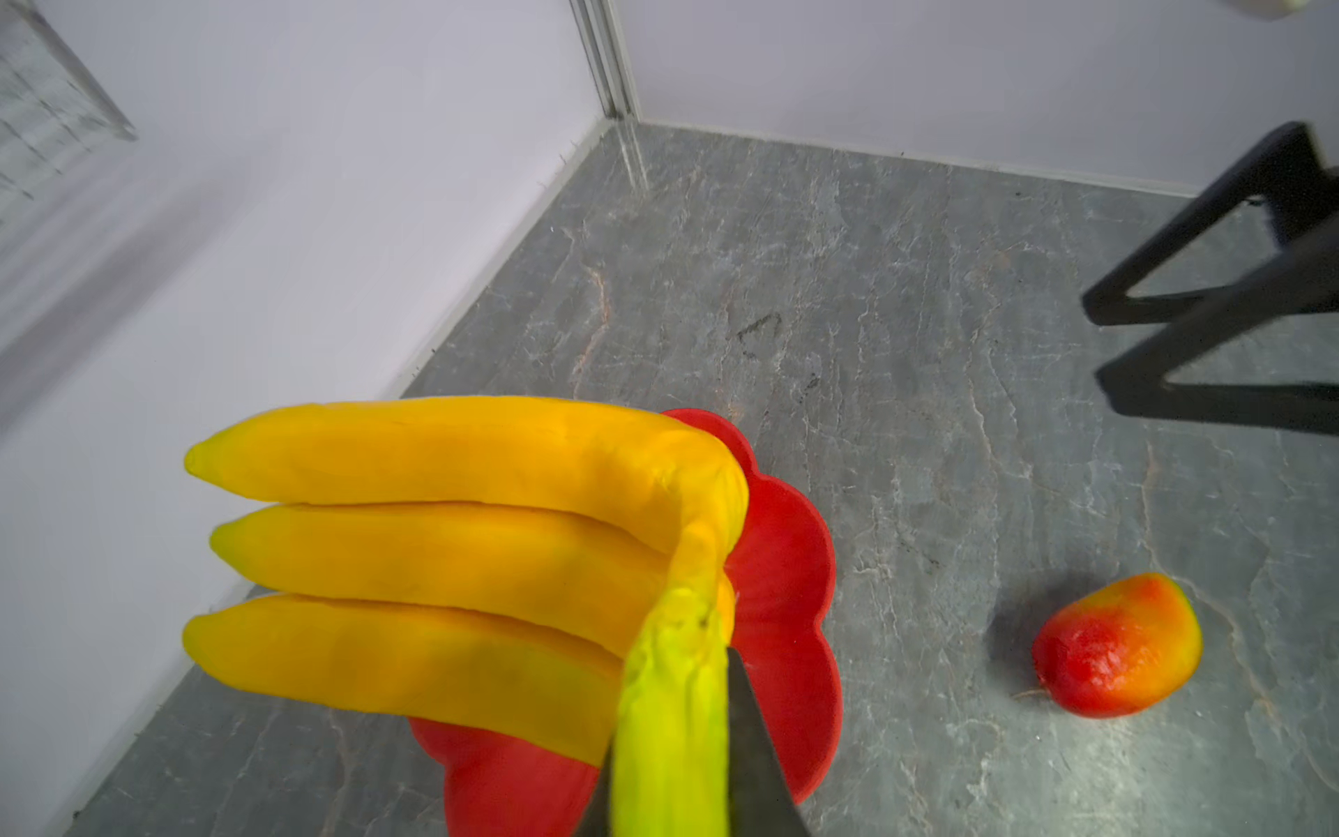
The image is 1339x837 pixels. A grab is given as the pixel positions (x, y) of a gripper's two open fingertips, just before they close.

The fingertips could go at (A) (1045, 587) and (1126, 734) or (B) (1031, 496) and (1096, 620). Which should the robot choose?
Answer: A

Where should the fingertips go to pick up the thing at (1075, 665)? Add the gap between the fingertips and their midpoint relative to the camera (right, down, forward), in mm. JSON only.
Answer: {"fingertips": [[1051, 583], [1158, 726]], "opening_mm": 68, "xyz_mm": [224, 117, 246]}

